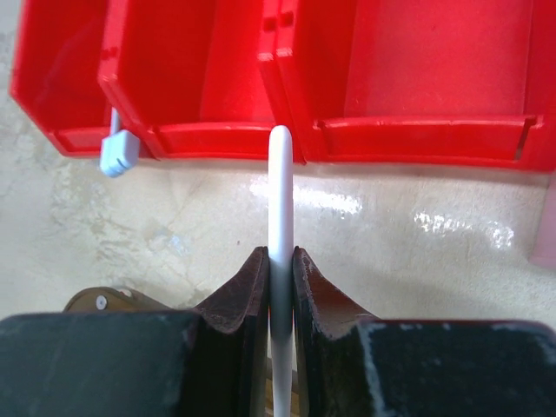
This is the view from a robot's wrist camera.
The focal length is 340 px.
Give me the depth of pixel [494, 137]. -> 15.0cm
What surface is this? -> A shiny, light grey surface
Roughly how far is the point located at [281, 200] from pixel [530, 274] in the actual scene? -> 13.9cm
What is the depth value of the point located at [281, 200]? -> 12.7cm
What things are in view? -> Red open bins, a white stick between dark gripper fingers, a small light blue block-like piece, a brown object at the lower left and part of something pink at the right edge.
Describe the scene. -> Two dark gripper fingers hold a long white stick upright in the picture, pointing towards a row of red open bins. A small light blue piece sits by the bins on the left, and the light grey surface below reflects bright light.
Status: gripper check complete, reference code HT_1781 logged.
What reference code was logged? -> HT_1781
